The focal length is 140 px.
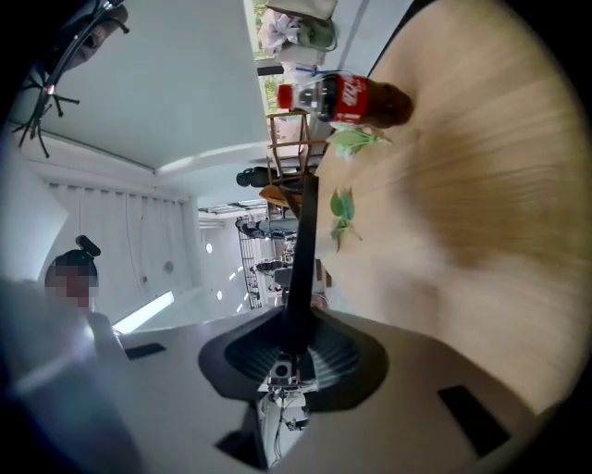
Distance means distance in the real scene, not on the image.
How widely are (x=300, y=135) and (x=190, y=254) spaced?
2.923 m

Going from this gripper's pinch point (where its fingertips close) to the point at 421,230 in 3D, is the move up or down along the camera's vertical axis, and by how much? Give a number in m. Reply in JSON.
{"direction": "up", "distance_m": 0.061}

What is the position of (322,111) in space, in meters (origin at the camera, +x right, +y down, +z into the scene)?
(0.026, -0.136, 0.119)

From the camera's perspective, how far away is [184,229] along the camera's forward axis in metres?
2.424

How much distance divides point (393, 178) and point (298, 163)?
1546 mm

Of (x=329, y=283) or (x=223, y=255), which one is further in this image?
(x=223, y=255)

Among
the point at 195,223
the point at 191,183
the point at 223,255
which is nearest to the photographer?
the point at 191,183

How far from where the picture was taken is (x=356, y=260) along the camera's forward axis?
32.8 centimetres

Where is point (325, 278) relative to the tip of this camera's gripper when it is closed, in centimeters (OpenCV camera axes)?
(46.3, 63.4, 215.2)

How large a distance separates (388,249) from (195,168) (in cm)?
212.2

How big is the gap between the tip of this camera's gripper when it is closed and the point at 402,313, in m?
0.193

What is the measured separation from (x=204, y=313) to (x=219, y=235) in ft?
8.197

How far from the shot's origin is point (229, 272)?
13.766 ft

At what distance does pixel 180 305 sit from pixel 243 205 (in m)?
3.232

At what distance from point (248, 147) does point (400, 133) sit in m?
1.786

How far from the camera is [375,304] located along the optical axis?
0.825 feet

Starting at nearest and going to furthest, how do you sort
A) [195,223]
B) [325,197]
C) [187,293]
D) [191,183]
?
1. [325,197]
2. [191,183]
3. [187,293]
4. [195,223]

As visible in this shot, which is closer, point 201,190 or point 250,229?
point 201,190

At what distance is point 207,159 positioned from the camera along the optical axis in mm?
1446

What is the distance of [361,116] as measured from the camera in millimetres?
115

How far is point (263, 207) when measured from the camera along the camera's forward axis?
4.338 meters

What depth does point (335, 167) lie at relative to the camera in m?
0.396

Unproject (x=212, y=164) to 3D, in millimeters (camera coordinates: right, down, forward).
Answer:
(-1067, -909, 1462)

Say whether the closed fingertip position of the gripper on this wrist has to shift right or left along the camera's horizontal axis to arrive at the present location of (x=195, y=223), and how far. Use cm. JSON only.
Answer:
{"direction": "left", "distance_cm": 211.5}

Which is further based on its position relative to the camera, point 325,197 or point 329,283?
point 329,283

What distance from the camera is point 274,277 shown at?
3168 mm

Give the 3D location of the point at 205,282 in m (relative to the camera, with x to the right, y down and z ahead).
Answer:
(-1.954, 0.969, 2.569)
